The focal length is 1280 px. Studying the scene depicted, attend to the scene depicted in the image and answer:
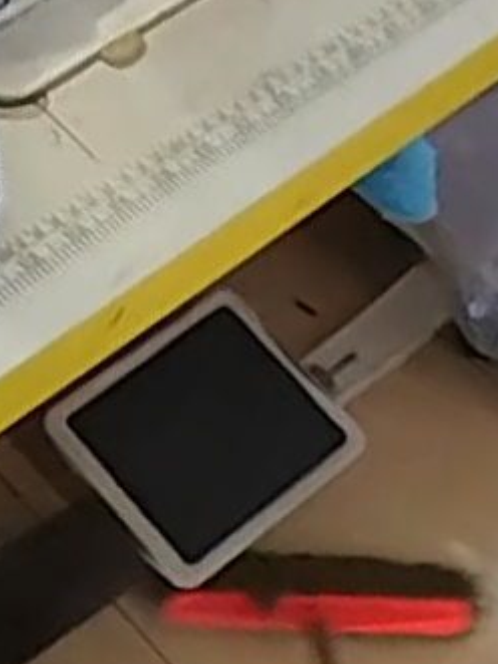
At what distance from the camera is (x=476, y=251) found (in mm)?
1230

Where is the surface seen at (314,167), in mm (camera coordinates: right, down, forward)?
(30, -76, 604)

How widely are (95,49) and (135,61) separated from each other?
20 mm

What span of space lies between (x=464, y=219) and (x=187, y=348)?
291 millimetres

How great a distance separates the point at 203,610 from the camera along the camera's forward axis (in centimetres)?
117.3

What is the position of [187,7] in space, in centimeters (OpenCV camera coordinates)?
(-3.1, -16.0, 64.7)

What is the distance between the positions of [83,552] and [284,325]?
34.8 centimetres

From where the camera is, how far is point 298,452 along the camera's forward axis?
125.0cm

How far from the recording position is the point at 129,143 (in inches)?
23.73

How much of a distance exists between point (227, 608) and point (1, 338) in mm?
692

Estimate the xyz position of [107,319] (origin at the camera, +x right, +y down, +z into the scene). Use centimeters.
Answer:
(-6.1, -0.5, 55.4)

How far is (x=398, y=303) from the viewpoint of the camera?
1381 millimetres

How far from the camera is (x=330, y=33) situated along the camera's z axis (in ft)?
2.123

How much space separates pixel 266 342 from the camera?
1292 millimetres

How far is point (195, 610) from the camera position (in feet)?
3.848

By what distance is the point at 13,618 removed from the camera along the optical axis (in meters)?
1.238
